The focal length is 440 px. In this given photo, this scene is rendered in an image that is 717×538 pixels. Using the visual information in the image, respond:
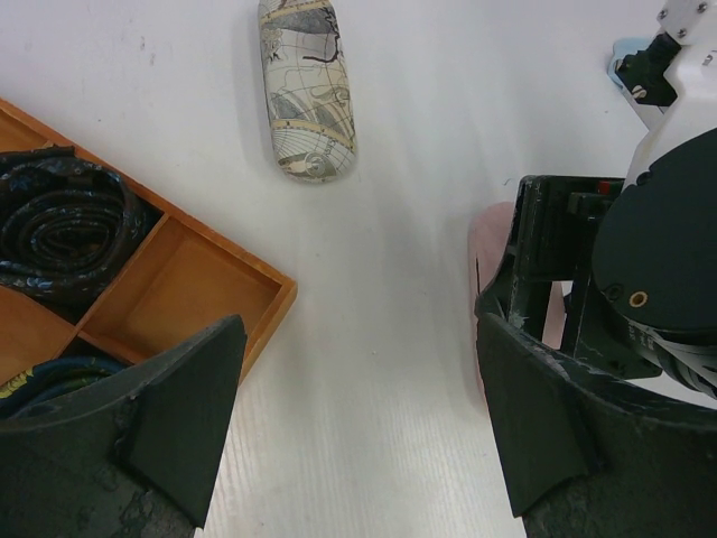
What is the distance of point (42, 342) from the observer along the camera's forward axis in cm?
27.3

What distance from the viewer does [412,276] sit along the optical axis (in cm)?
32.4

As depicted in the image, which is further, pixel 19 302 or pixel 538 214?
pixel 19 302

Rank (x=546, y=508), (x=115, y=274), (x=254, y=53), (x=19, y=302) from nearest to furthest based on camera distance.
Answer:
(x=546, y=508) < (x=115, y=274) < (x=19, y=302) < (x=254, y=53)

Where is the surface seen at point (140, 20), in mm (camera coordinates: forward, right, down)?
(342, -178, -196)

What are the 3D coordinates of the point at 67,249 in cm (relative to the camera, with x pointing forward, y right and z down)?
(25.9, -17.8, -1.1)

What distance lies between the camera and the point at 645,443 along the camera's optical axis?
59 millimetres

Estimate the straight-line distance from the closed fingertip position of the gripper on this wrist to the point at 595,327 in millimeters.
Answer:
117

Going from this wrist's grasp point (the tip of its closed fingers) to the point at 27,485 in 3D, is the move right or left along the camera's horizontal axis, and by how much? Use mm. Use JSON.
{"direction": "left", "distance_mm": 40}

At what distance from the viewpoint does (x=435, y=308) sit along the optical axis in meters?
0.321

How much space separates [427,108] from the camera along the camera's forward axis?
36.0 centimetres

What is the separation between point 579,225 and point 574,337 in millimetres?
52

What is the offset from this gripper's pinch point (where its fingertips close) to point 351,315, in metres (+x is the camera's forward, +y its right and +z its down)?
(0.162, -0.008, 0.014)

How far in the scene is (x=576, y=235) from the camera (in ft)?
0.664

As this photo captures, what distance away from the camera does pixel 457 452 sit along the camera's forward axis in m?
0.299

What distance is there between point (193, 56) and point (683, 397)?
465 millimetres

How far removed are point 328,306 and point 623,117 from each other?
314 millimetres

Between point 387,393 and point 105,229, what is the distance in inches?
8.21

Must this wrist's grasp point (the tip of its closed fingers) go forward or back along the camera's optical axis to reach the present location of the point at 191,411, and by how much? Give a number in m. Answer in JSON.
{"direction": "back", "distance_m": 0.048}

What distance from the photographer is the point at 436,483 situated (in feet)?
0.960

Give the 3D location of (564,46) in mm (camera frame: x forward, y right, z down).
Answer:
(397, 182, -204)

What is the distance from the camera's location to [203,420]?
0.358ft

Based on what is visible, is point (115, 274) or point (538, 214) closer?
point (538, 214)

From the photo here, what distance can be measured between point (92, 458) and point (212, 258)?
0.820 feet

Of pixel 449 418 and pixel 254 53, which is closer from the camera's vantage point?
pixel 449 418

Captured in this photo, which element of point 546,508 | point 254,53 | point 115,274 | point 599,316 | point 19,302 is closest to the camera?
point 546,508

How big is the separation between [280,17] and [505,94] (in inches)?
7.68
